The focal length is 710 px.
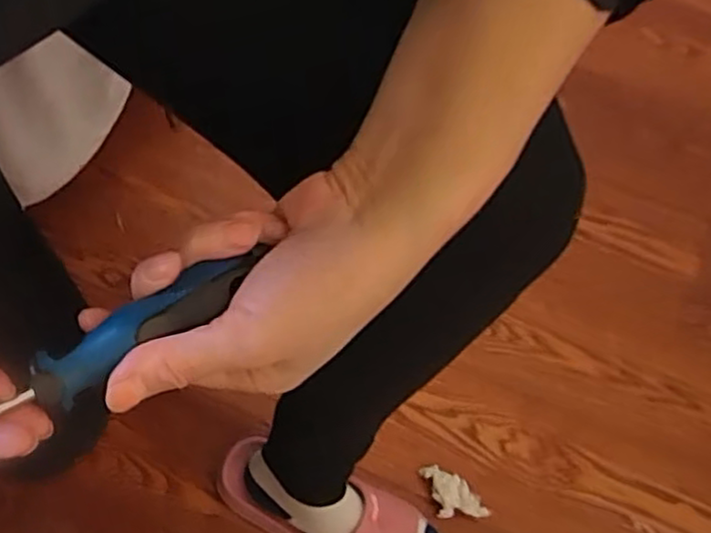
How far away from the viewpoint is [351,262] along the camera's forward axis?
25.6 centimetres

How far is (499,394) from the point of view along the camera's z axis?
0.801 meters

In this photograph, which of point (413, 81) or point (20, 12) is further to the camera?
point (20, 12)

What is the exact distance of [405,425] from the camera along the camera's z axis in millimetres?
768

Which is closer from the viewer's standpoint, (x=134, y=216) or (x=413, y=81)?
(x=413, y=81)

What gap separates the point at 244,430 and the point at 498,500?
0.264 meters

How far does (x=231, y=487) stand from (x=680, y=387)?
1.631ft

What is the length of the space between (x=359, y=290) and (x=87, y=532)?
523 mm

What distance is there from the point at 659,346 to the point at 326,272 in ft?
2.362

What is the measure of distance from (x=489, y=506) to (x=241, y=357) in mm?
564

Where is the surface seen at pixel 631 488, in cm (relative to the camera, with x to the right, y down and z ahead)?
(26.8, 23.1, 78.2)

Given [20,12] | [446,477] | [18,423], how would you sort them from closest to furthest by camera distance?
[18,423] → [20,12] → [446,477]

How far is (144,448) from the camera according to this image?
0.694 m

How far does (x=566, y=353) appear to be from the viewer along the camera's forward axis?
84.9 cm

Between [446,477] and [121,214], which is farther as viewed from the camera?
[121,214]

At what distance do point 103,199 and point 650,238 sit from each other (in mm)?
643

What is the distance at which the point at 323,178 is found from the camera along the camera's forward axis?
0.907ft

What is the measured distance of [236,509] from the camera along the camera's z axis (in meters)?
0.675

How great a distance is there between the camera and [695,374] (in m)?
0.873

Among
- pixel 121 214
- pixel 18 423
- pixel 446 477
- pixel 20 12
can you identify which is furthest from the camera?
pixel 121 214

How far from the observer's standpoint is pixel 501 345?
2.716 ft

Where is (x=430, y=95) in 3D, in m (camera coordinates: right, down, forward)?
(0.021, -0.054, 0.265)

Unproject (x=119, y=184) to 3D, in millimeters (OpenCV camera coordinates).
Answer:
(-285, -100, 845)
